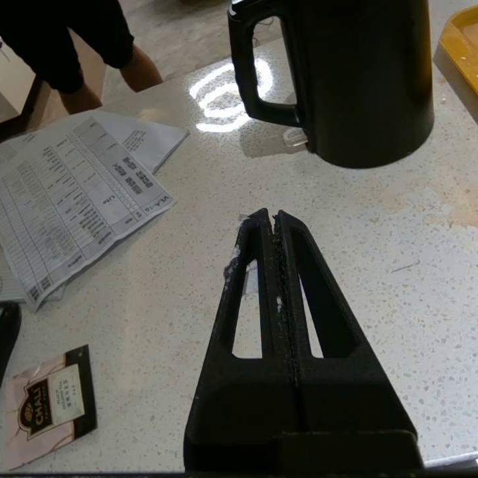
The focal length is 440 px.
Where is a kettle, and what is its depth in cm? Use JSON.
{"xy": [356, 42], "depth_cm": 36.0}
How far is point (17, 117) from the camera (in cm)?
255.0
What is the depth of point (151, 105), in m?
0.665
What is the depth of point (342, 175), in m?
0.462
